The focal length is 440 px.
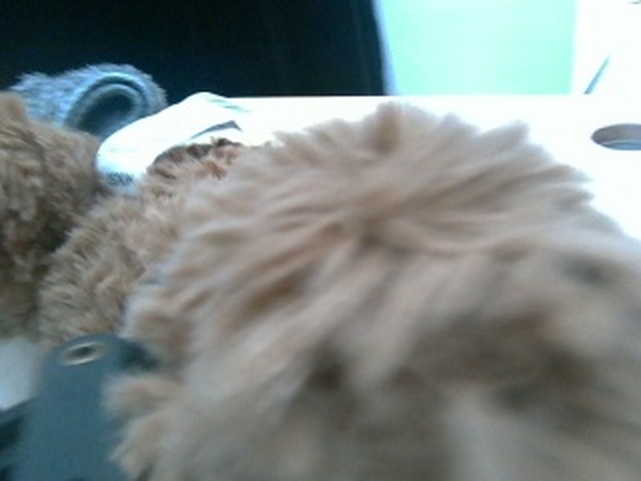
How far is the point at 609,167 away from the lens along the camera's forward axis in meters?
0.306

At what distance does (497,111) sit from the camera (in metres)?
0.423

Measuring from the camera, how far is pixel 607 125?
0.353m

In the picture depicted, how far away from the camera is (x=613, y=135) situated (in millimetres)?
340

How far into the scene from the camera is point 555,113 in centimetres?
39.1
